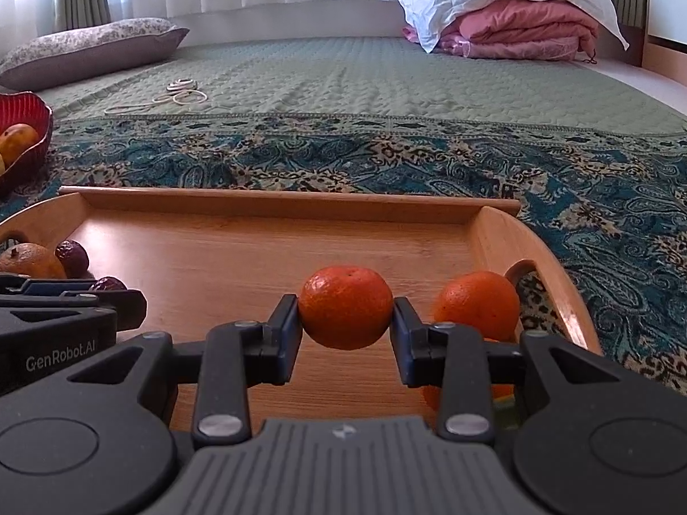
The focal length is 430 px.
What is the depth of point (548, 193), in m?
0.328
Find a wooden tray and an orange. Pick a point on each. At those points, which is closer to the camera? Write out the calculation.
Wooden tray: pixel (210, 256), depth: about 25.9 cm
Orange: pixel (346, 302), depth: about 12.4 cm
Depths: 12.4 < 25.9
Answer: orange
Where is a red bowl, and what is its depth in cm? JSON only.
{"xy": [2, 110], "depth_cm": 43.8}
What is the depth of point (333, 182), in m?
0.372
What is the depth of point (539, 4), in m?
1.074
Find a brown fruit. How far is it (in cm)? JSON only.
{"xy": [27, 259], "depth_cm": 17.6}
